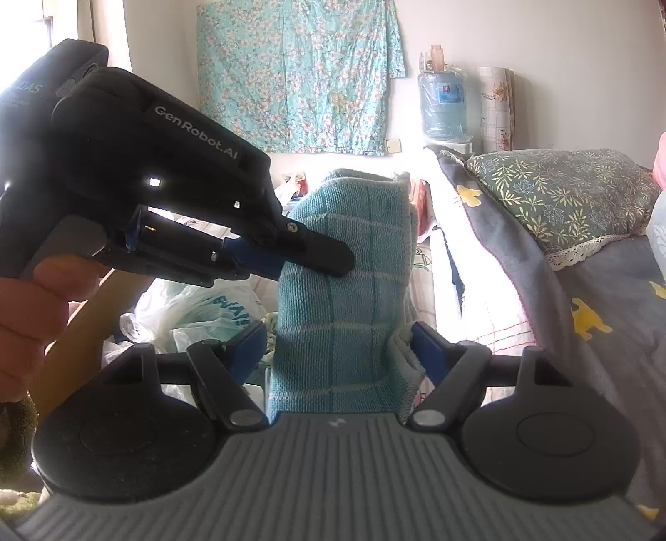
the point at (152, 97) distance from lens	7 centimeters.
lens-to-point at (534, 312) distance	23 centimeters.
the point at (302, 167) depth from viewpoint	203 centimeters.
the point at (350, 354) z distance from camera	13 centimeters.
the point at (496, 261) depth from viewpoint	30 centimeters.
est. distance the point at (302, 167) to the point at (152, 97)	204 centimeters.
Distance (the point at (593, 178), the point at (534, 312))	38 centimeters.
